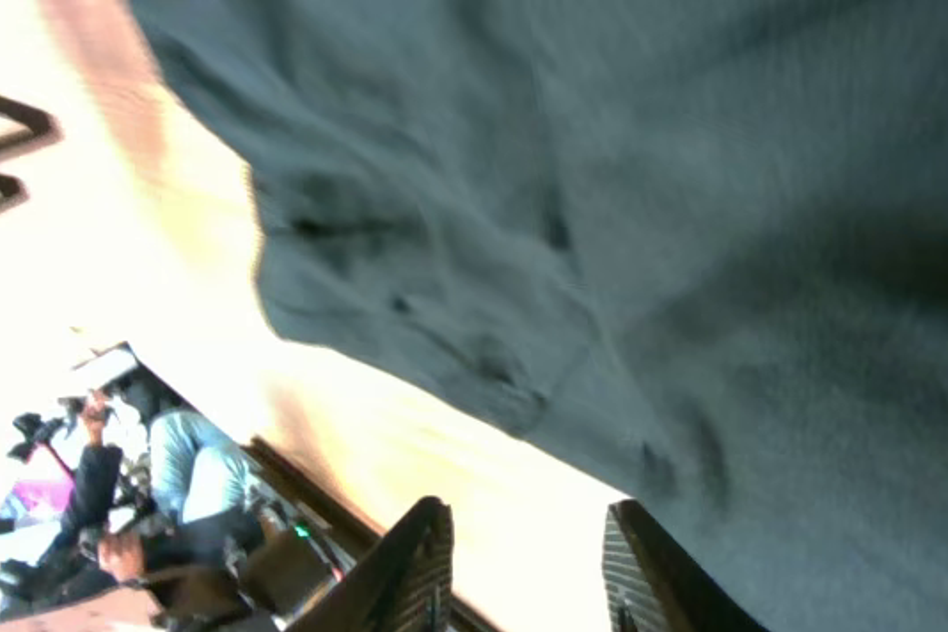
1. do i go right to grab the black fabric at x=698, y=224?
yes
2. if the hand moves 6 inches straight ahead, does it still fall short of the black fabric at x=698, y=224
no
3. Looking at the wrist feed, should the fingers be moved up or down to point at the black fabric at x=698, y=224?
up
